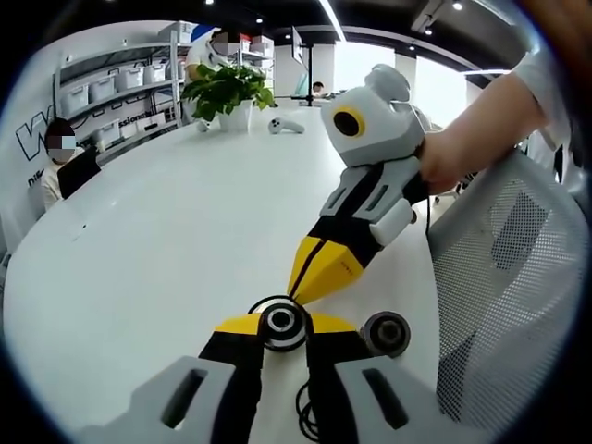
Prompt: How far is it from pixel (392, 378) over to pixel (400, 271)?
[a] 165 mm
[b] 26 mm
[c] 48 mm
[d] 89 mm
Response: a

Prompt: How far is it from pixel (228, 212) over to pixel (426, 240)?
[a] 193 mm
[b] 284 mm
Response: b

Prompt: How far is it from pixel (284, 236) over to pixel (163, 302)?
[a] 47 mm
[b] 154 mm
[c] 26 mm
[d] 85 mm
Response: b

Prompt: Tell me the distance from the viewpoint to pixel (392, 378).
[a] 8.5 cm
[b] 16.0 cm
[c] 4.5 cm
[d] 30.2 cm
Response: c

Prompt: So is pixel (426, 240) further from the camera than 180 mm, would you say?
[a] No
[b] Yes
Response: b

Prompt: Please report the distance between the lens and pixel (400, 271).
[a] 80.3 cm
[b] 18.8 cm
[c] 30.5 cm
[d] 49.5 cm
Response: b

